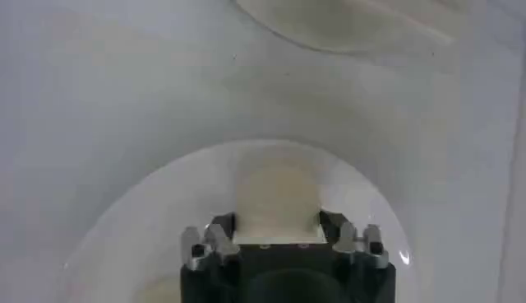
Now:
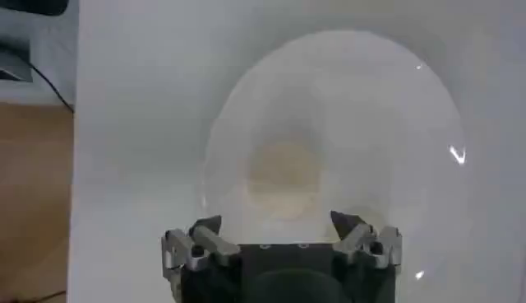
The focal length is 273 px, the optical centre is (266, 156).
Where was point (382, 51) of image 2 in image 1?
[319, 162]
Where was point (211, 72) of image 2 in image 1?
[87, 176]
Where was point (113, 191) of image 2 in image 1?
out of view
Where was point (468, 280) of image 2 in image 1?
out of view
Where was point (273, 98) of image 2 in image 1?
[170, 216]
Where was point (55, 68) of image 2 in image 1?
out of view
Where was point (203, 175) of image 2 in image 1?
out of view
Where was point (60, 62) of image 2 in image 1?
out of view
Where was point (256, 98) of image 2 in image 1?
[145, 216]
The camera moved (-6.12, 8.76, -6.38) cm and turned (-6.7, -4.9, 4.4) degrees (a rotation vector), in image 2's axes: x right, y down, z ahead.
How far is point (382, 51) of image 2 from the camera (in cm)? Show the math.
Same point in image 1: (319, 162)
Lens distortion: small
Without the rotation = (319, 162) rotated by (6.7, 4.9, -4.4) degrees = (343, 125)
Shift in y = 125 - 51 = 74 px
Pixels from centre = 125 - 156 = -31 px
Depth = (focal length × move down - pixels from centre × move ahead) / shift = (273 × 8.76 - (-31) × (-6.38)) / 74 = (2391.48 - 197.78) / 74 = 2193.7 / 74 = 29.6 cm
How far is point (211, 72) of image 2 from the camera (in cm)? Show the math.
Same point in image 1: (87, 176)
Lens distortion: small
Without the rotation = (87, 176) rotated by (6.7, 4.9, -4.4) degrees = (120, 156)
Shift in x = 120 - 211 = -91 px
Pixels from centre = 120 - 266 = -146 px
Depth = (focal length × move right - pixels from centre × move ahead) / shift = (273 × (-6.12) - (-146) × (-6.38)) / (-91) = (-1670.76 - 931.48) / (-91) = -2602.24 / (-91) = 28.6 cm
